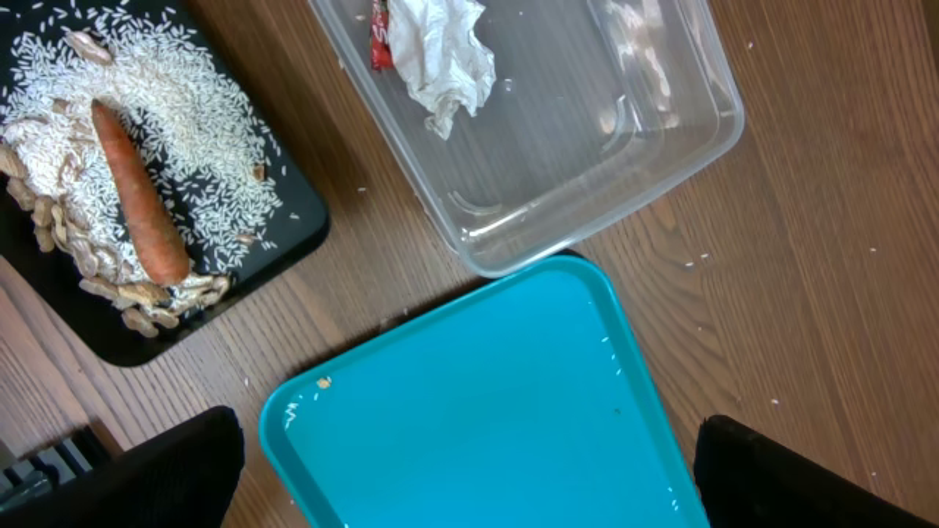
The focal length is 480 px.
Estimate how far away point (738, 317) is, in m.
0.417
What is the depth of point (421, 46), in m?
0.290
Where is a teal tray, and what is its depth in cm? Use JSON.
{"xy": [484, 423], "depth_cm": 40.0}
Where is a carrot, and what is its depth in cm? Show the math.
Location: (154, 235)
Opposite edges: (102, 105), (174, 283)
Apparent size = sqrt((174 - 102)^2 + (283 - 105)^2) = 192 px
Actual size ≈ 12.5 cm
Distance from the camera = focal length * actual size / apparent size = 480 * 12.5 / 192 = 31.2 cm
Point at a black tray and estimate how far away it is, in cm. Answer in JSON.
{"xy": [119, 345], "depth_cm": 33.6}
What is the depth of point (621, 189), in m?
0.364
